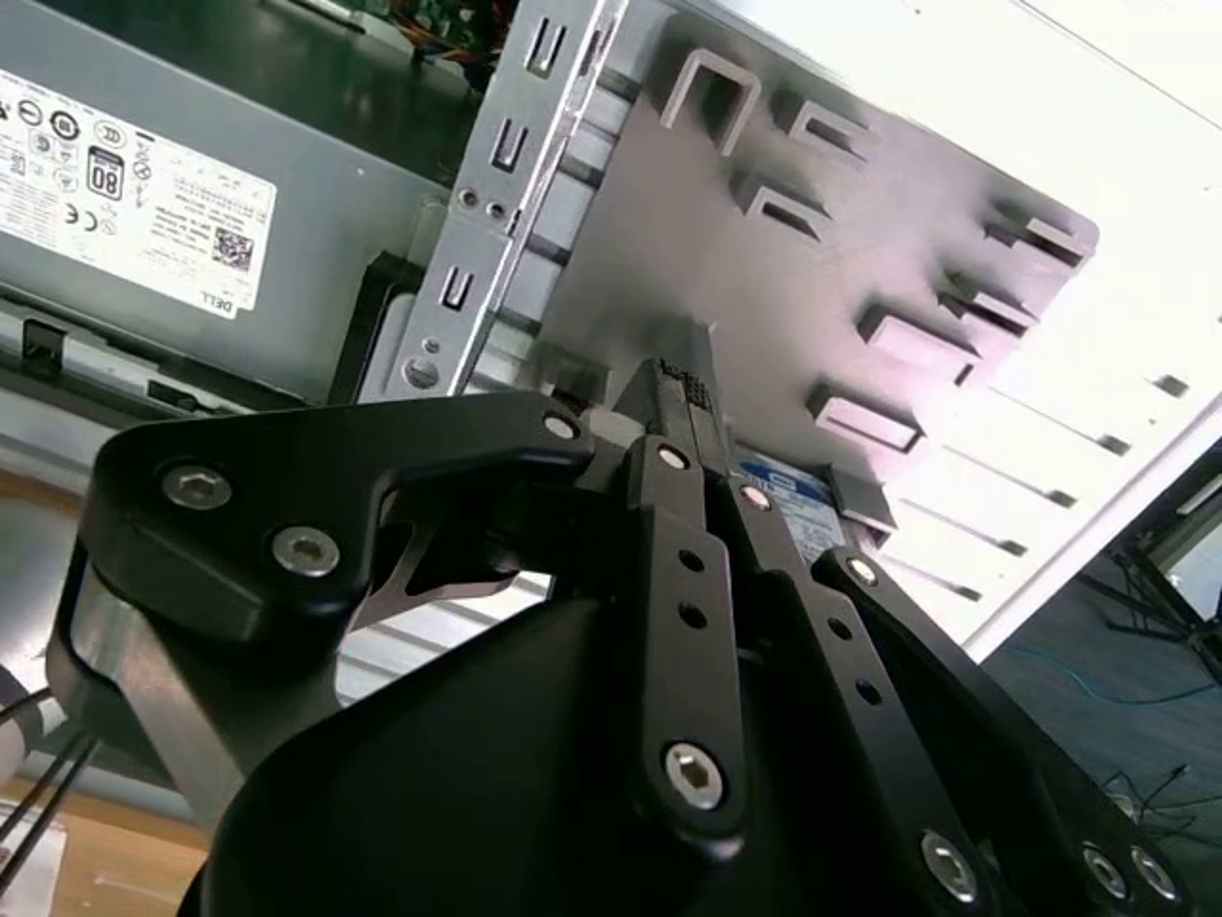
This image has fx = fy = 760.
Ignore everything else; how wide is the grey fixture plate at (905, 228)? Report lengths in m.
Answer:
approximately 0.210 meters
